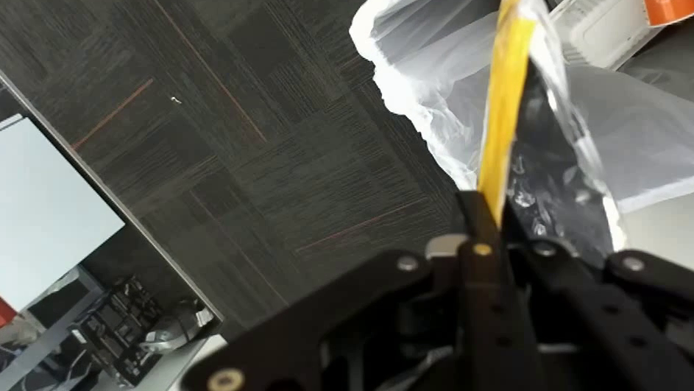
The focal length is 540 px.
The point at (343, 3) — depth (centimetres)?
144.2 centimetres
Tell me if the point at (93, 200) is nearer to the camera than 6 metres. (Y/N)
Y
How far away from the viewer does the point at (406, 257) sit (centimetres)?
12.2 centimetres
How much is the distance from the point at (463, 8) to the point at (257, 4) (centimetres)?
94.9 centimetres
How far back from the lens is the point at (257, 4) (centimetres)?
156.0 centimetres
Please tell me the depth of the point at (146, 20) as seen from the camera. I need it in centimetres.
178.1 centimetres
